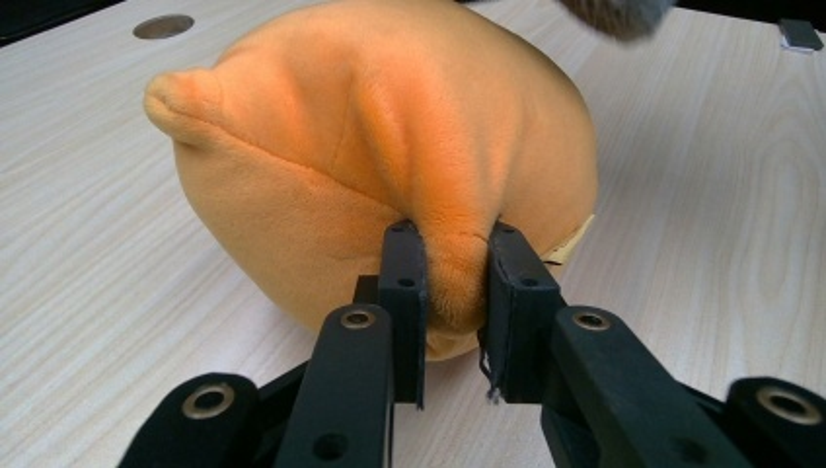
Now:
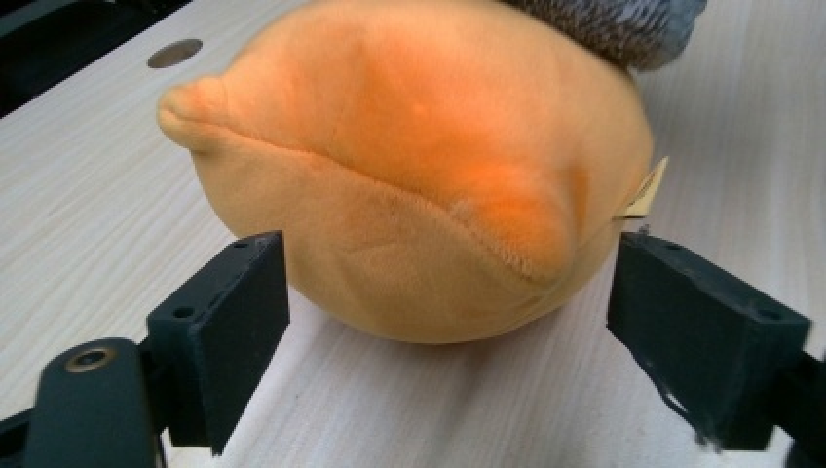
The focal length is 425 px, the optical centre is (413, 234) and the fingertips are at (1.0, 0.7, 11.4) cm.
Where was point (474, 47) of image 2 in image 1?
[454, 93]
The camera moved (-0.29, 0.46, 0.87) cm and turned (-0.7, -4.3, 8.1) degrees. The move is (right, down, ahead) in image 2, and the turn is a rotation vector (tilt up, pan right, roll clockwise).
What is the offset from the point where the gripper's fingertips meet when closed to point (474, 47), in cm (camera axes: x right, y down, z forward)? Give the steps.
In image 1: (454, 93)
Lens distortion: small
Corrected for the turn = (454, 93) rotated by (0.7, 4.3, -8.1) degrees = (466, 79)
Disparity in y = 79 − 47 = 32 px
Pixels from centre = 79 − 234 = -155 px
Depth = (focal length × move down − pixels from centre × move ahead) ÷ disparity = (425 × 0.46 − (-155) × 0.87) ÷ 32 = (195.5 − (-134.85)) ÷ 32 = 330.35 ÷ 32 = 10.3 cm
Right of the camera = (x − centre x) × depth ÷ focal length = (474 − 413) × 10.3 ÷ 425 = 1.5 cm
Down from the camera = (y − centre y) × depth ÷ focal length = (47 − 234) × 10.3 ÷ 425 = -4.5 cm
From the fingertips = (right, down, depth) − fingertips = (1.5, -4.5, 10.3) − (1.0, 0.7, 11.4) = (0.5, -5.2, -1.1) cm
Between the fingers? no
